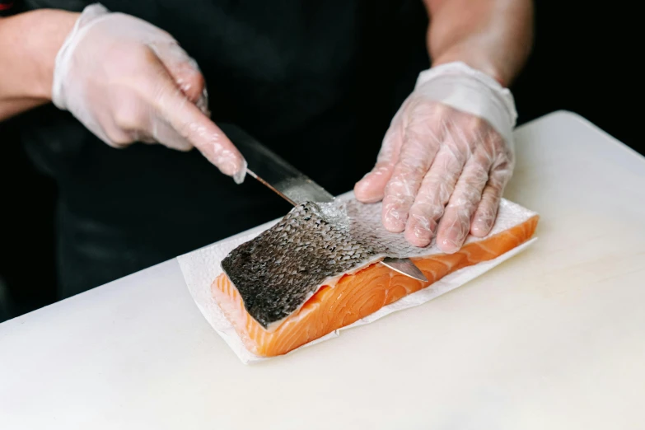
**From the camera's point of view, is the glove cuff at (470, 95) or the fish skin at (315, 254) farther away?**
The glove cuff.

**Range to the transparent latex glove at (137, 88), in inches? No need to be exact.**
29 in.

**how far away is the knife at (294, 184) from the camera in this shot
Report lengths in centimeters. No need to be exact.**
74 cm.

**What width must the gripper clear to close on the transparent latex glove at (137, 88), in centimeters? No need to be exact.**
11 cm.

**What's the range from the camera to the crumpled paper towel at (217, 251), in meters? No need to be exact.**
0.73 m.

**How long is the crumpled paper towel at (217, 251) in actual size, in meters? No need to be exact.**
0.28 m.

